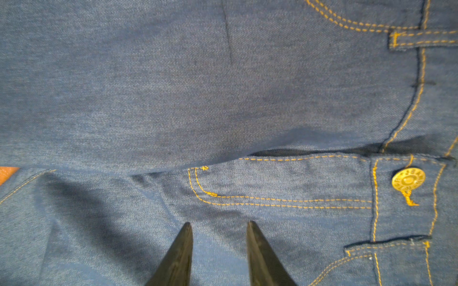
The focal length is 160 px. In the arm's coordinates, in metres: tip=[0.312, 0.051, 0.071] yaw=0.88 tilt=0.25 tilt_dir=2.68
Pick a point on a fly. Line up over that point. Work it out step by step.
Fly: pixel (272, 198)
Going straight down, the gripper lands at: (222, 183)
Gap right in the picture ≈ 0.047 m
Gap up in the picture ≈ -0.013 m
Picture right, in the arm's axes = (cos(yaw), sin(yaw)) = (cos(0.88), sin(0.88)) = (0.637, 0.771)
Picture up, in the arm's axes = (-sin(yaw), cos(yaw)) = (-0.771, 0.637)
Move = gap right × picture right + gap up × picture up = 0.047 × (0.637, 0.771) + (-0.013) × (-0.771, 0.637) = (0.040, 0.028) m
New position = tip + move = (0.312, 0.051) + (0.040, 0.028) = (0.352, 0.079) m
Distance to move = √(0.040² + 0.028²) = 0.049 m
Lined up already (within 0.02 m)? 0.049 ≥ 0.02, so no
